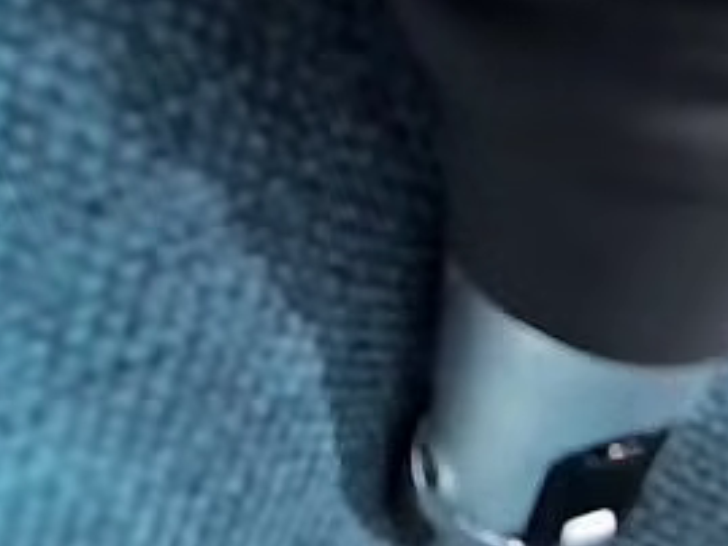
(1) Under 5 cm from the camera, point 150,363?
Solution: Nope.
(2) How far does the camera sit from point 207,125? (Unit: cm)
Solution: 7.8
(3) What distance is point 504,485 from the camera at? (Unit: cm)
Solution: 9.1
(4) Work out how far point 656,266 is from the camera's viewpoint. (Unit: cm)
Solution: 6.8
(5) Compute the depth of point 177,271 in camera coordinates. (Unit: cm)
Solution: 8.1
